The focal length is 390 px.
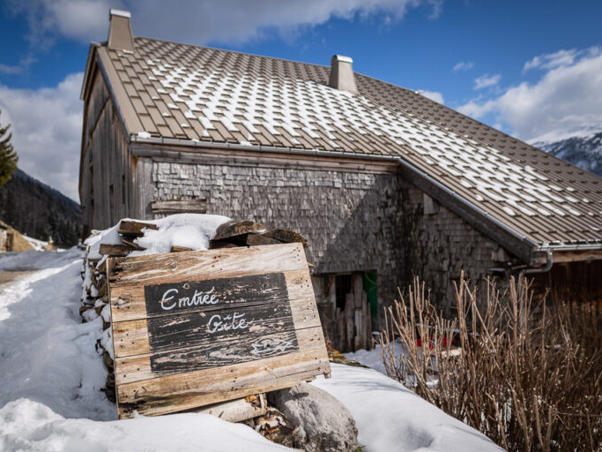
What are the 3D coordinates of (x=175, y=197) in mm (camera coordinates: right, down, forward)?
(-2057, -471, 6283)

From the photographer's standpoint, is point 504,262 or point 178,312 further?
point 504,262

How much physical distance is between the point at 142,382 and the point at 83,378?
4.08 feet

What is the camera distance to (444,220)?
24.5 feet

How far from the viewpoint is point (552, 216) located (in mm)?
7076

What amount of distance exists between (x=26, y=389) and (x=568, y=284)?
8.42 m

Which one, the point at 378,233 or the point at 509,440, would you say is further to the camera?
the point at 378,233

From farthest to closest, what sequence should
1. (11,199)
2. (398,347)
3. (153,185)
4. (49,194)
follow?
(49,194)
(11,199)
(398,347)
(153,185)

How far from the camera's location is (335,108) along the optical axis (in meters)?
9.65

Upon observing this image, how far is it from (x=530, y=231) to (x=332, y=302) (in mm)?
3811

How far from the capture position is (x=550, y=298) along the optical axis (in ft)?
23.8

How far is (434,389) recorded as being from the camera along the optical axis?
3324mm

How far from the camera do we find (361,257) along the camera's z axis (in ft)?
26.0

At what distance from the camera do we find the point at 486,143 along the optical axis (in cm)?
1063

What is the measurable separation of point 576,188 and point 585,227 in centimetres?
248

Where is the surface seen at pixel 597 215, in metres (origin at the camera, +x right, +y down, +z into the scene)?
(5.74, -0.20, 7.64)

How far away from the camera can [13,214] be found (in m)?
42.7

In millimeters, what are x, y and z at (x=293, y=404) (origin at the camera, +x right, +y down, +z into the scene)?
(-49, 1212, 2619)

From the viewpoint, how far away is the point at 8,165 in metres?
19.7

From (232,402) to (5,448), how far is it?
1216mm

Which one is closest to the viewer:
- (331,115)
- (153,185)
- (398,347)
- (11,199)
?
(153,185)

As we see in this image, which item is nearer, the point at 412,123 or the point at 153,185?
the point at 153,185

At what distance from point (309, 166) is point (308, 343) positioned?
501 centimetres
